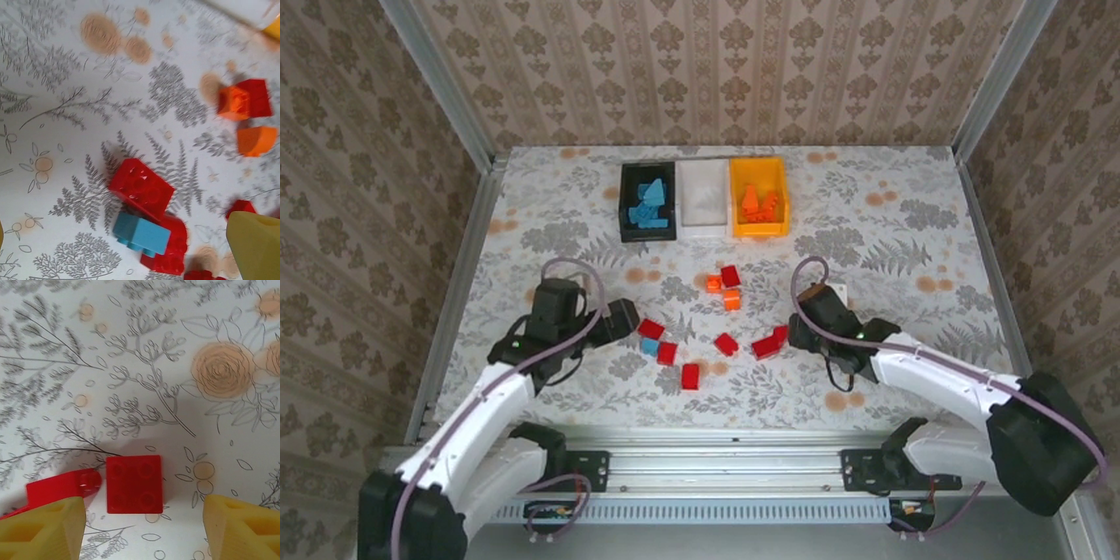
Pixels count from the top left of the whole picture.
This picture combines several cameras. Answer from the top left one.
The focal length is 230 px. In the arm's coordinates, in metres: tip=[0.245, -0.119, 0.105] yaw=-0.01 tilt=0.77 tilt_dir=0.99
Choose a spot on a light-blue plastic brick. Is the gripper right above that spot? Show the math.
Light-blue plastic brick: at (142, 233)
Going straight down, the gripper lands at: (58, 204)
Gap right in the picture ~ 0.055 m
Gap up in the picture ~ -0.021 m
Picture right, in the arm's axes = (cos(yaw), sin(yaw)) = (cos(-0.01), sin(-0.01)) = (1.000, -0.010)
Picture up, in the arm's axes = (-sin(yaw), cos(yaw)) = (0.010, 1.000)
Move = gap right * picture right + gap up * picture up = 0.055 * (1.000, -0.010) + (-0.021) * (0.010, 1.000) = (0.055, -0.022) m
Target = tip + move = (0.245, -0.119) + (0.055, -0.022) = (0.300, -0.141) m
Distance to move = sqrt(0.055**2 + (-0.022)**2) = 0.059 m
Lined up (within 0.02 m)? 0.059 >= 0.02, so no
